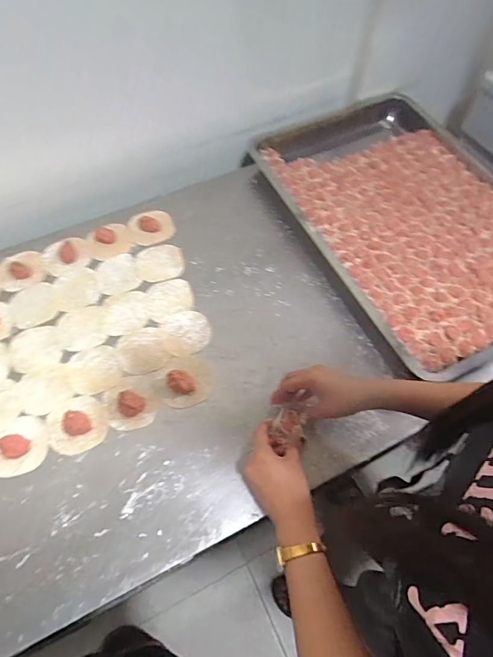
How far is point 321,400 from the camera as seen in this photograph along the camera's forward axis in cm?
50.1

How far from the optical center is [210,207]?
749mm

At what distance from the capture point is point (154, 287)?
0.68m

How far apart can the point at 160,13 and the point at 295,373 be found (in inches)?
18.82

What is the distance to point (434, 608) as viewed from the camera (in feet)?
0.64

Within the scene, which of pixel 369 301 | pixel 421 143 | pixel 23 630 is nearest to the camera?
pixel 23 630

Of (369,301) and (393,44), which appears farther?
(393,44)

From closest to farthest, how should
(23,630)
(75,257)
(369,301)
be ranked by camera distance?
(23,630) → (369,301) → (75,257)

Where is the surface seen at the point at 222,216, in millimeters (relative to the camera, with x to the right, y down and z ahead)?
(-45, -210, 737)

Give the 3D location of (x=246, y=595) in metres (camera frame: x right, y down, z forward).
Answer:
(-0.001, 0.758, 1.118)

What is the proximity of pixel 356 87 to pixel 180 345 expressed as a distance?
2.287ft

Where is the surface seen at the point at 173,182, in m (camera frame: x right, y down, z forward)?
(-0.167, -0.336, 0.905)

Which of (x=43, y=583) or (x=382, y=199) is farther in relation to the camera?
(x=382, y=199)

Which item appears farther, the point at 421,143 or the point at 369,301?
the point at 421,143

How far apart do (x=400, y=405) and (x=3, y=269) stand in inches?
26.43

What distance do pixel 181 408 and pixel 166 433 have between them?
0.04 meters

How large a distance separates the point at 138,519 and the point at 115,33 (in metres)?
0.65

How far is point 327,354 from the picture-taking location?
1.998 ft

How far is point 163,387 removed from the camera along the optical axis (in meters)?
0.59

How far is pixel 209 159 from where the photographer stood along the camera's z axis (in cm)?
86.3

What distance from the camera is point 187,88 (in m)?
0.65

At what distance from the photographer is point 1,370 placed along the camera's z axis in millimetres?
603

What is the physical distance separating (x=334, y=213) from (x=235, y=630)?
1.11 meters
